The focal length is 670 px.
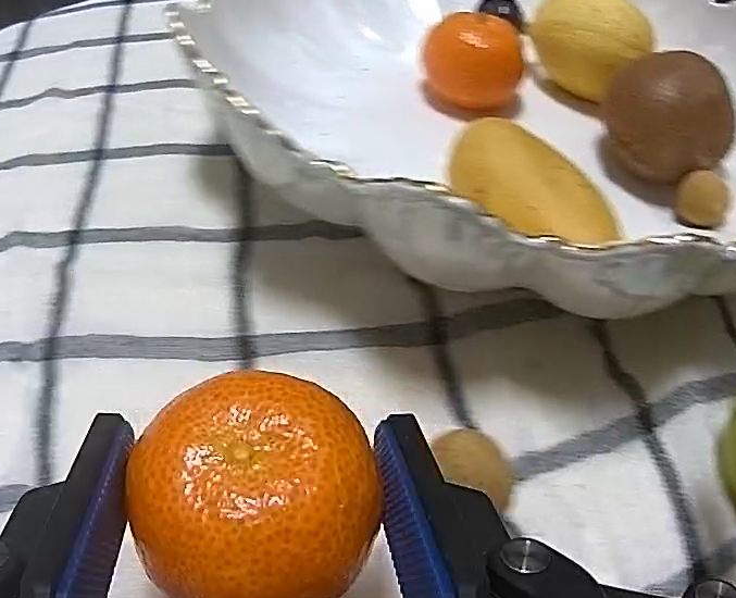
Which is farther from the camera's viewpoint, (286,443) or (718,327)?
(718,327)

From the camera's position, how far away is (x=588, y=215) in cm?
20.0

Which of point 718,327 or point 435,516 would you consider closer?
point 435,516

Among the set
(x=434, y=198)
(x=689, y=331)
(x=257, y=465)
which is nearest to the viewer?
(x=257, y=465)

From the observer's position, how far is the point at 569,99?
307 millimetres

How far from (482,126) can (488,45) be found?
0.227 feet

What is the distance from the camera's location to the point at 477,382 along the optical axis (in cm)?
20.6

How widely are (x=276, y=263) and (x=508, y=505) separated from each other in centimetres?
11.4

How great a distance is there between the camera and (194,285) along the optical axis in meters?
0.219

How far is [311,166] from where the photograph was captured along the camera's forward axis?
0.176 metres

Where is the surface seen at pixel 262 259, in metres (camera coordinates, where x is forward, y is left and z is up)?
(0.231, 0.037, 0.014)

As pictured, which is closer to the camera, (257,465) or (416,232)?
(257,465)

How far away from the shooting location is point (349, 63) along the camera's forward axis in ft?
1.013

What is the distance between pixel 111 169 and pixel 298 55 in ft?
0.330

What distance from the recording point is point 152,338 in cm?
20.3

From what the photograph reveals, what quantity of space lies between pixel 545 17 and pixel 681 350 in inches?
6.42

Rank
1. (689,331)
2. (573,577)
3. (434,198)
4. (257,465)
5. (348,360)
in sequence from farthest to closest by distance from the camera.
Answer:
(689,331), (348,360), (434,198), (257,465), (573,577)

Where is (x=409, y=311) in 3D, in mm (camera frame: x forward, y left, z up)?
(222, -14, -4)

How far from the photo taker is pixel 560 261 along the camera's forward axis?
0.538 feet

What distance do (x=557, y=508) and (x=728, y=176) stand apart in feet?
0.587

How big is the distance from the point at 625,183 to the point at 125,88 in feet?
0.773

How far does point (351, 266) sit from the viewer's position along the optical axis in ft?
0.766

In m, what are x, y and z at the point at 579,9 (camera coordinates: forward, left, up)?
(0.275, -0.101, 0.129)
